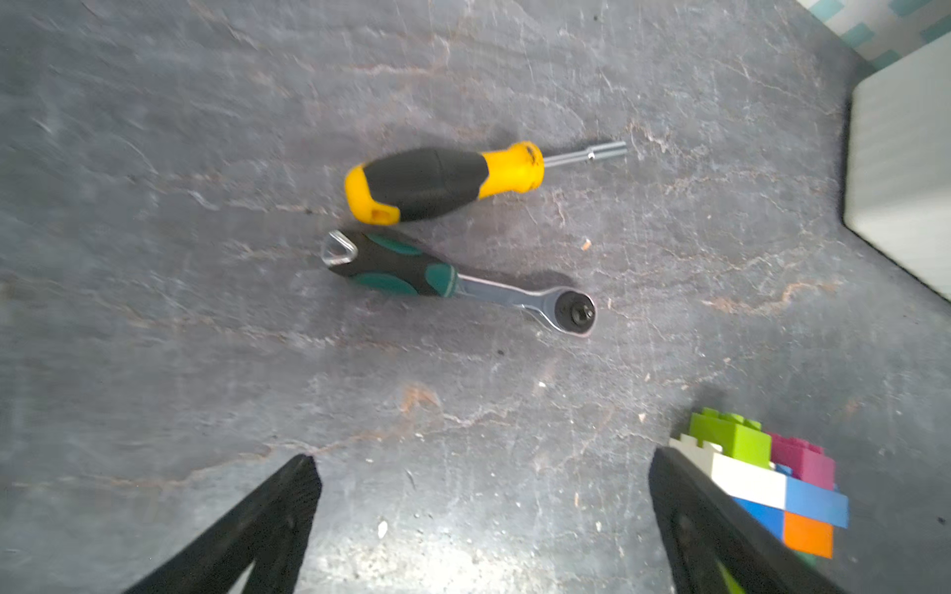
(1) How far apart sideways are the gripper tips and the toy blocks at (762, 483), and in what direction in centimeters?
Solution: Right by 17.7 centimetres
(2) how far left right up down to get on the yellow-handled screwdriver at (443, 182)
Answer in centimeters.
Solution: Left by 1.8 centimetres, up by 5.8 centimetres
(3) Robot, how far forward along the gripper's axis is the ratchet wrench at (463, 283) from your fingertips in centimeters?
Solution: About 10.1 centimetres
